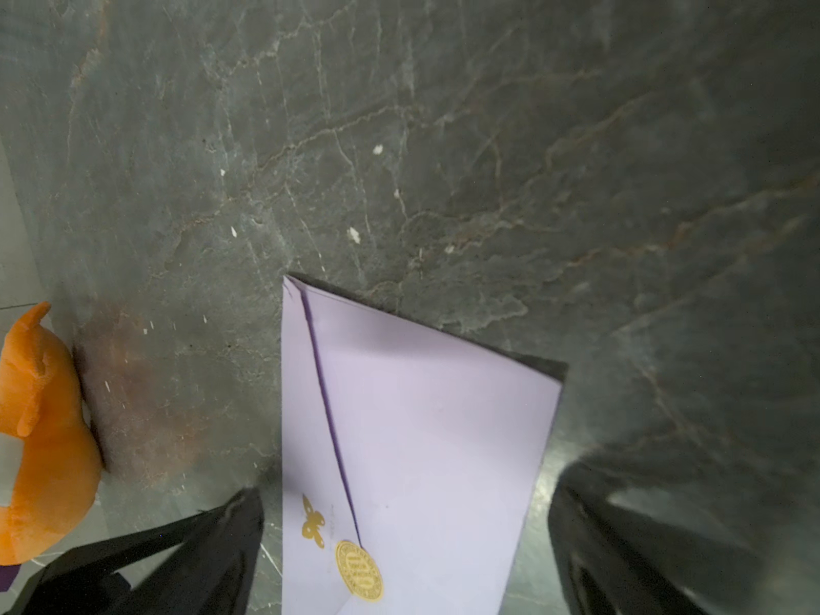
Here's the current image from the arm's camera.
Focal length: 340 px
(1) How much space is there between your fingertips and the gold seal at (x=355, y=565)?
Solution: 84 millimeters
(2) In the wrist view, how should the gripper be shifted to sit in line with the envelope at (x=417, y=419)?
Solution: Right: 1 millimeter / up: 4 millimeters
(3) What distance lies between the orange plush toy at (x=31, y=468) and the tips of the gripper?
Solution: 403 millimeters
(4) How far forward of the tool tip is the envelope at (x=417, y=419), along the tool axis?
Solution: 27 millimeters
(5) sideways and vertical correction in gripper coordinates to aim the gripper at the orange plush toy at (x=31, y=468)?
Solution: Left: 337 millimeters, down: 166 millimeters
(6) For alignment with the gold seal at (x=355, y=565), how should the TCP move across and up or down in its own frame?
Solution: Left: 25 millimeters, down: 75 millimeters
